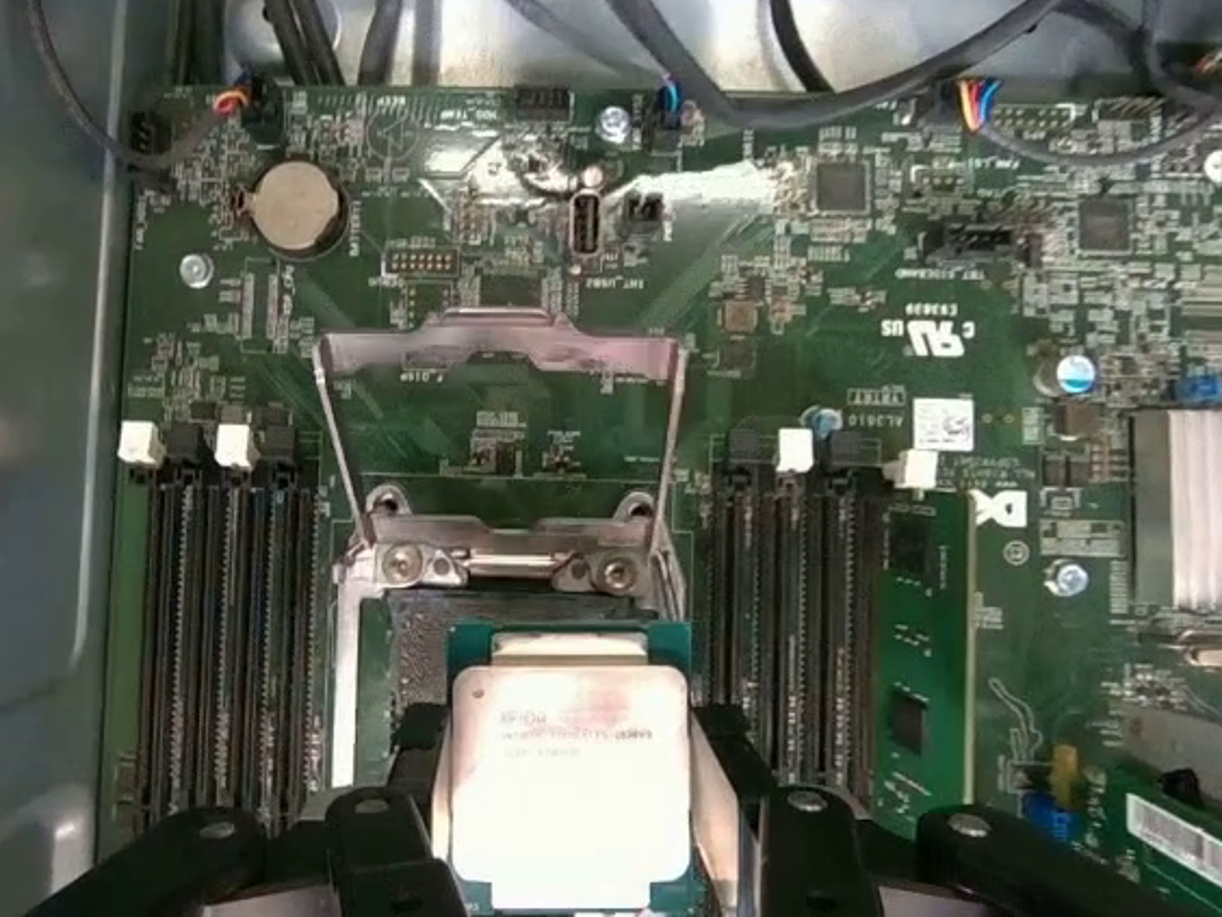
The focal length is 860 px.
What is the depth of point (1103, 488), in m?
0.186
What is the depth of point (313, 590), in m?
0.189
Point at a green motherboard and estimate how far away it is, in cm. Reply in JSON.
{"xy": [926, 614], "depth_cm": 16.3}
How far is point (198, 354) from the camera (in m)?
0.195
